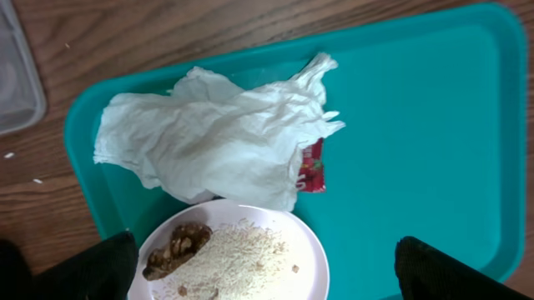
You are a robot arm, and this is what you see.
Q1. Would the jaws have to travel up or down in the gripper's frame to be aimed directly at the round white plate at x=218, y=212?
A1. Down

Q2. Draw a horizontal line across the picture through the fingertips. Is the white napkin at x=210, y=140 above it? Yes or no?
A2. Yes

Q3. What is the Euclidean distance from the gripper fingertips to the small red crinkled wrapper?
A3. About 13.5 centimeters

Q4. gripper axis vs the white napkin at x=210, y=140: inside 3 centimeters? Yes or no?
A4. No

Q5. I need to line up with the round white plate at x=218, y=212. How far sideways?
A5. 4.7 centimeters left

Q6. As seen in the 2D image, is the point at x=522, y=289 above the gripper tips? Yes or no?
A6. No

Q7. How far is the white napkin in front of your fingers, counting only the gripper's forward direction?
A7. About 10.3 centimeters

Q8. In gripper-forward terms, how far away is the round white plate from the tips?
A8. About 12.9 centimeters

